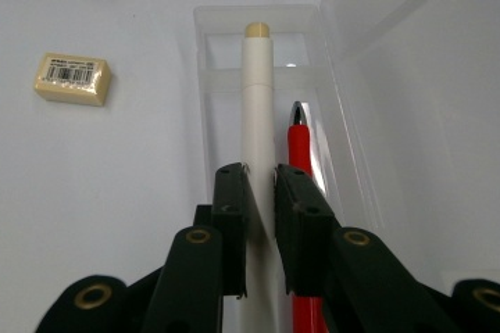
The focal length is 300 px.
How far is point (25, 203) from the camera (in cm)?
14.7
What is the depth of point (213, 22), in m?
0.184
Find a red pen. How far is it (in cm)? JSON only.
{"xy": [307, 315], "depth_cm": 11.6}
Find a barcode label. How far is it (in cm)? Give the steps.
Location: (72, 72)
Edge pixels: (47, 69), (93, 74)
Apparent span = sqrt((93 - 47)**2 + (74 - 69)**2) = 46 px
True span ~ 2.4 cm
Distance = focal length * true span / apparent span = 300 * 2.4 / 46 = 15.7 cm
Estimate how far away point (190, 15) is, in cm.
19.1
